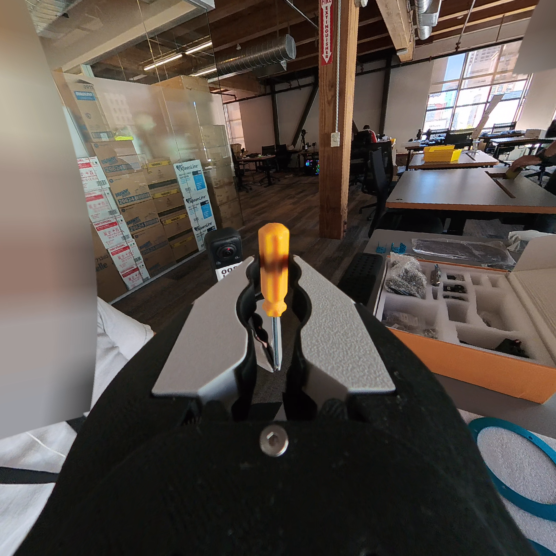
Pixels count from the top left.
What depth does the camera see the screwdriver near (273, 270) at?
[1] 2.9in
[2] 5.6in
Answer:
[2]
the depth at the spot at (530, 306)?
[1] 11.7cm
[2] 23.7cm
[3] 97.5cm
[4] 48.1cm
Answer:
[4]
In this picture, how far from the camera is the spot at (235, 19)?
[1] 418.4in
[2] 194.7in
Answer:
[2]
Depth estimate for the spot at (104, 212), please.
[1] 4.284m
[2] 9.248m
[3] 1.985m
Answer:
[3]
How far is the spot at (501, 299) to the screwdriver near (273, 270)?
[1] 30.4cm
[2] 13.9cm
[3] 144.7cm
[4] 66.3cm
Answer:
[4]
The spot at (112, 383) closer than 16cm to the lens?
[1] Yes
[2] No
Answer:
[1]
